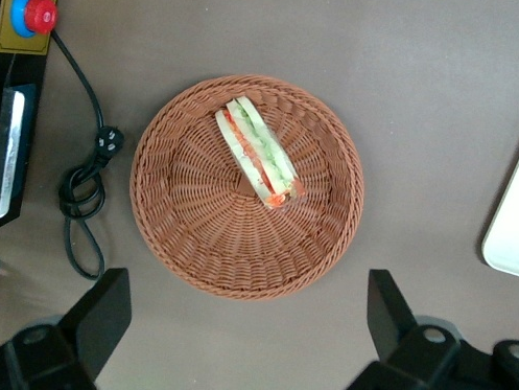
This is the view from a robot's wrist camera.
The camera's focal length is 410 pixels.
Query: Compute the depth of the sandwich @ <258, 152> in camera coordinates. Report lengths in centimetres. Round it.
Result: around 46 centimetres
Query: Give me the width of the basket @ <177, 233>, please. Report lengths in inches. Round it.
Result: around 12 inches
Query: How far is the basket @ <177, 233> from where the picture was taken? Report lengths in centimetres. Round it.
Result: around 56 centimetres
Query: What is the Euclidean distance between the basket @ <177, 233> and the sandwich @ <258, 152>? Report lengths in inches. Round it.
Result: around 7 inches
